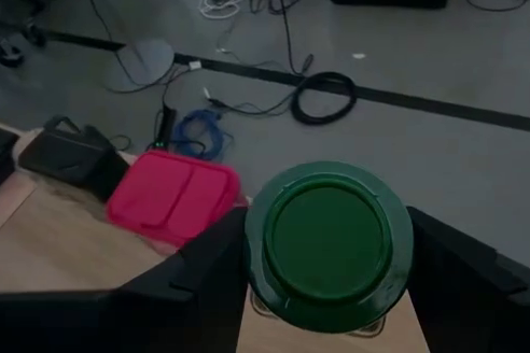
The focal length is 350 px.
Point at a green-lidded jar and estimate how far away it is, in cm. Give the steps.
Position in the image: (328, 238)
Edge pixels: (329, 161), (329, 332)
Span in pixels = 332 - 161 = 171 px
Real span: about 4.1 cm
Distance from the camera = focal length * real span / span in pixels = 350 * 4.1 / 171 = 8.4 cm
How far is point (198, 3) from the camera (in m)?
2.150
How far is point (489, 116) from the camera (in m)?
1.383
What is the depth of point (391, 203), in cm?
8.9
